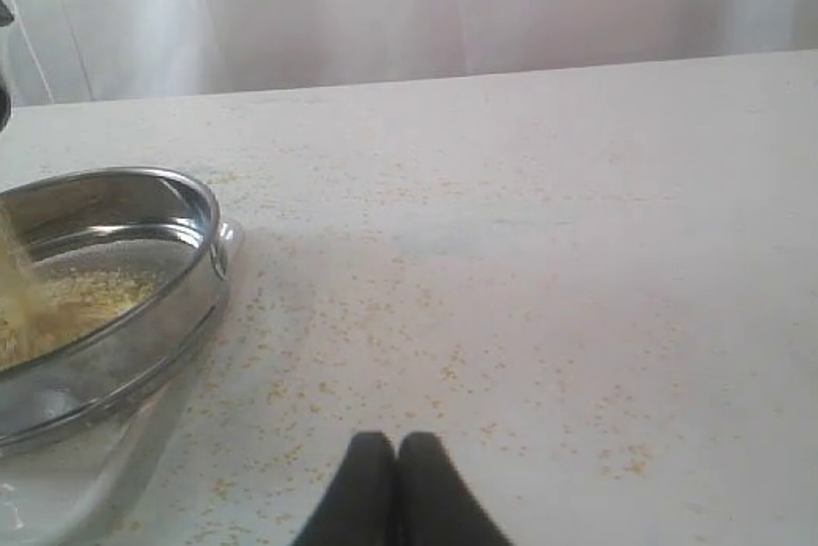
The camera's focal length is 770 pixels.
Question: L/R offset to the sieve at pixel (180, 279) from the tips?
Answer: From here, 94mm to the left.

Question: Report the distance the sieve at pixel (180, 279) lies ahead of the fingertips along the gripper's heading.
Answer: 249mm along the approach axis.

